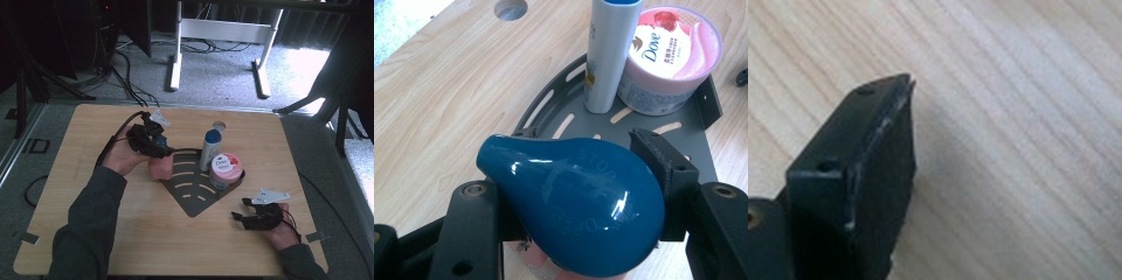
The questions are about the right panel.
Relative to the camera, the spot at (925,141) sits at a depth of 11 cm.
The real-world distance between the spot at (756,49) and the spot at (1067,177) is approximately 7 cm.
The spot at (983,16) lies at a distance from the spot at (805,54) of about 4 cm.
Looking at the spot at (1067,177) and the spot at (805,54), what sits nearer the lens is the spot at (1067,177).
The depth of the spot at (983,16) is 13 cm.
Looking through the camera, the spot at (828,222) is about 7 cm away.
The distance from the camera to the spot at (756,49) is 13 cm.
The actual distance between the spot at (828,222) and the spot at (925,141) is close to 5 cm.
